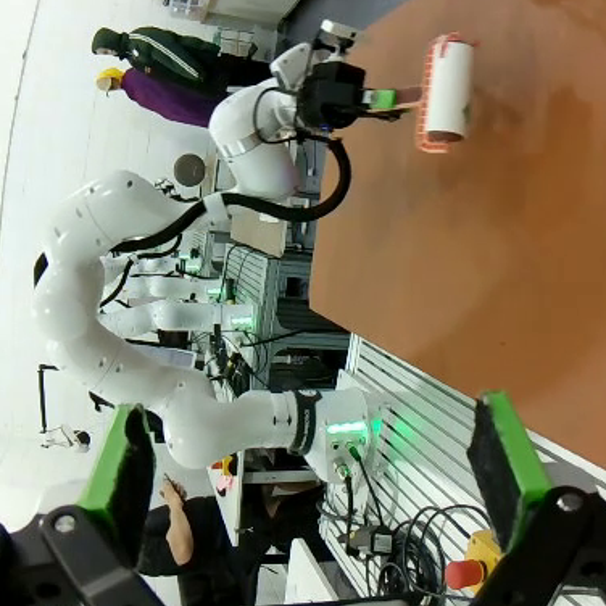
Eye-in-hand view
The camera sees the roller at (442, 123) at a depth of 62 cm.
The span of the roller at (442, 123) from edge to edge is 5 cm.
